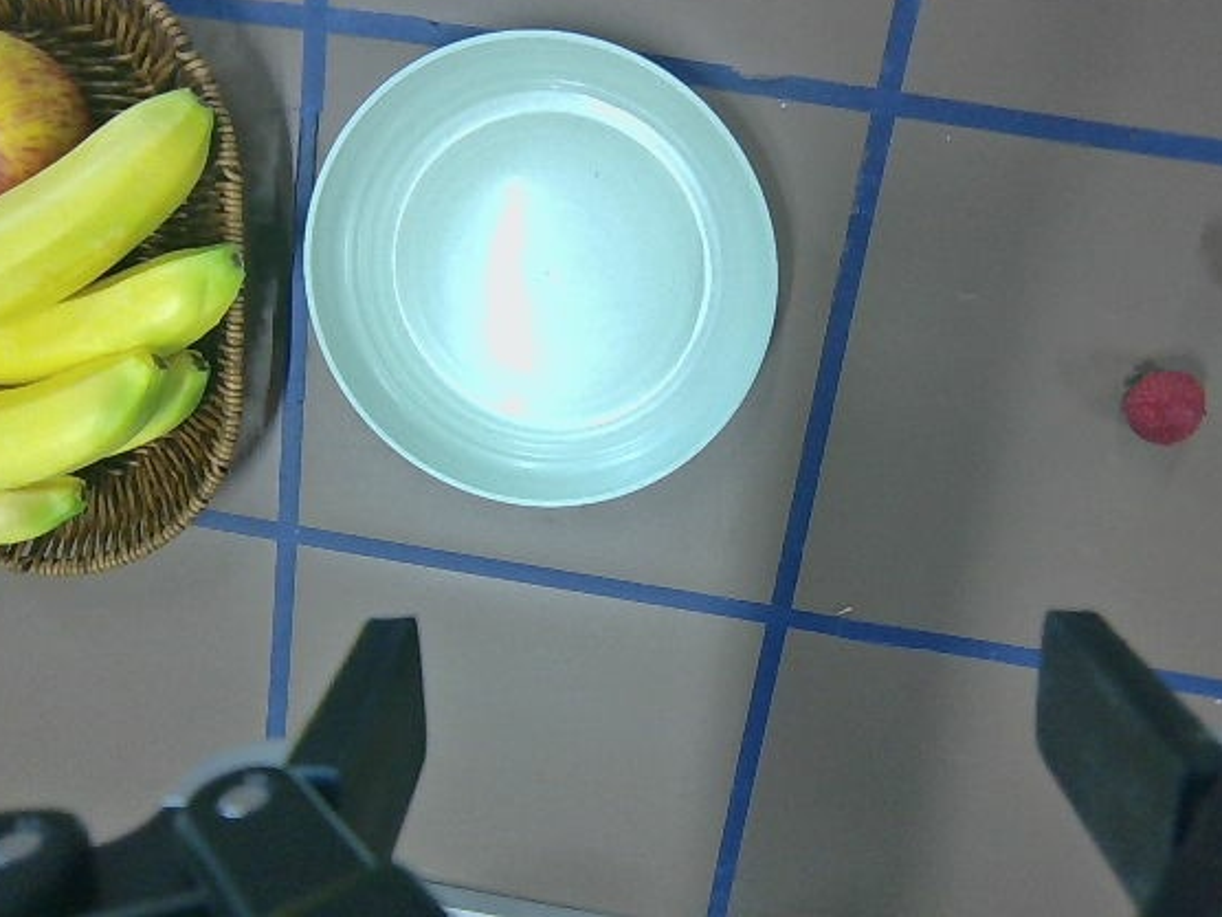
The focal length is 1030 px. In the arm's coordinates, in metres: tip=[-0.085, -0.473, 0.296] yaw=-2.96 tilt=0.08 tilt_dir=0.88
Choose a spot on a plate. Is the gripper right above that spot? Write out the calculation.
Plate: at (541, 267)
Where the gripper would land: (735, 308)
Gap right in the picture: about -0.083 m
Gap up in the picture: about 0.017 m
Picture right, in the arm's axes = (cos(yaw), sin(yaw)) = (cos(-2.96), sin(-2.96)) = (-0.984, -0.181)
Picture up, in the arm's axes = (-sin(yaw), cos(yaw)) = (0.181, -0.984)
Move = gap right * picture right + gap up * picture up = -0.083 * (-0.984, -0.181) + 0.017 * (0.181, -0.984) = (0.085, -0.002) m
Goal = tip + move = (-0.085, -0.473) + (0.085, -0.002) = (0.000, -0.475) m
Length of the move = sqrt(0.085^2 + (-0.002)^2) = 0.085 m
Lined up (within 0.02 m)? 0.085 >= 0.02, so no
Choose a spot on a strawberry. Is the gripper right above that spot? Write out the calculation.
Strawberry: at (1161, 401)
Where the gripper would land: (735, 308)
Gap right in the picture: about 0.173 m
Gap up in the picture: about -0.038 m
Picture right, in the arm's axes = (cos(yaw), sin(yaw)) = (cos(-2.96), sin(-2.96)) = (-0.984, -0.181)
Picture up, in the arm's axes = (-sin(yaw), cos(yaw)) = (0.181, -0.984)
Move = gap right * picture right + gap up * picture up = 0.173 * (-0.984, -0.181) + (-0.038) * (0.181, -0.984) = (-0.177, 0.006) m
Goal = tip + move = (-0.085, -0.473) + (-0.177, 0.006) = (-0.262, -0.467) m
Length of the move = sqrt((-0.177)^2 + 0.006^2) = 0.177 m
Lined up (within 0.02 m)? 0.177 >= 0.02, so no
